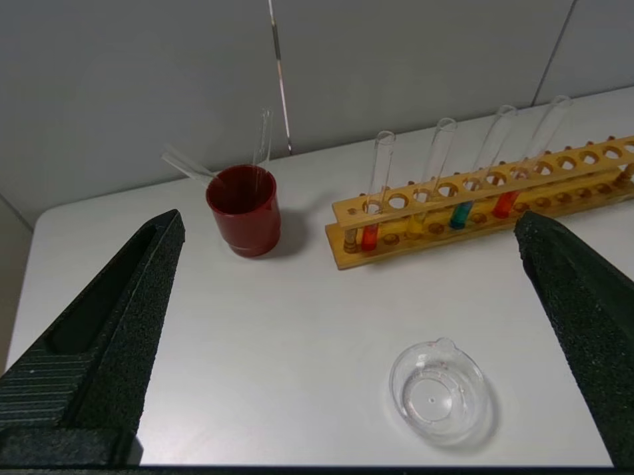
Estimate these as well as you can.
What's your best estimate of how long the dark red cup is? Answer in a sentence.
Answer:
Based on the photo, the length of the dark red cup is estimated at 11.0 cm.
How wide does the dark red cup measure? Answer in a sentence.
Answer:
The estimated width of the dark red cup is 7.2 cm.
How far from the camera would you say the dark red cup is? Answer in a sentence.
Answer:
Looking through the camera, the dark red cup is about 52.7 cm away.
